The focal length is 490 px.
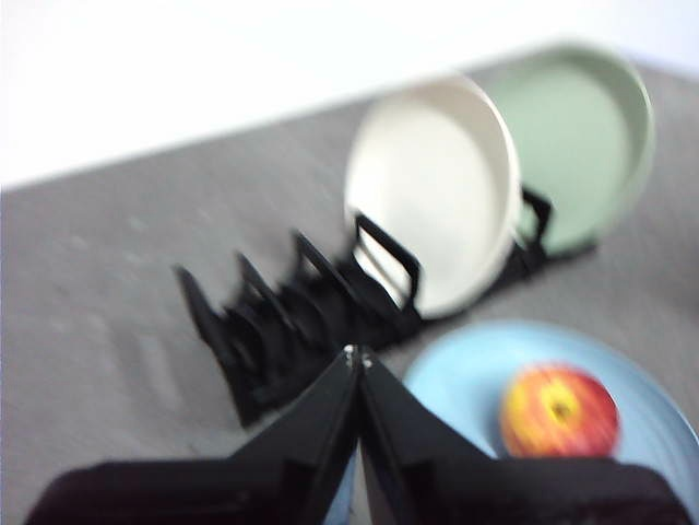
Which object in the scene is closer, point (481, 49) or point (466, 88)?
point (466, 88)

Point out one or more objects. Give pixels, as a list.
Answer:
- plate rack [295, 316]

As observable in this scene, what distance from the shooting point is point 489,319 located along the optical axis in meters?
0.45

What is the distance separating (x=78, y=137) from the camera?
705 millimetres

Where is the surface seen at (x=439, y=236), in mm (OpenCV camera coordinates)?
(73, -23, 443)

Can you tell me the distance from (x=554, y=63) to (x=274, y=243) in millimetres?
352

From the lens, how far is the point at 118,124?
2.368ft

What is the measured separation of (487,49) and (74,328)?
2.912ft

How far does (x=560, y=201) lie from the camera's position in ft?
1.63

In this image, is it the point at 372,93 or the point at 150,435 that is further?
the point at 372,93

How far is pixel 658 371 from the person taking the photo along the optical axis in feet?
1.31

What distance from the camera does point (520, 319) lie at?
0.45 meters

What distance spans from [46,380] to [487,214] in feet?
1.29

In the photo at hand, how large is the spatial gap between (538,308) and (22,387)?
45.6 centimetres

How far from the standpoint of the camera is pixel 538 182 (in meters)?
0.52

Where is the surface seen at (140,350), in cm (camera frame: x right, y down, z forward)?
(-19.4, 7.8, 44.4)

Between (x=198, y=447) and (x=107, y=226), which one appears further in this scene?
(x=107, y=226)

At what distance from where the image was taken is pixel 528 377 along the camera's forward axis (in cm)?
33.1
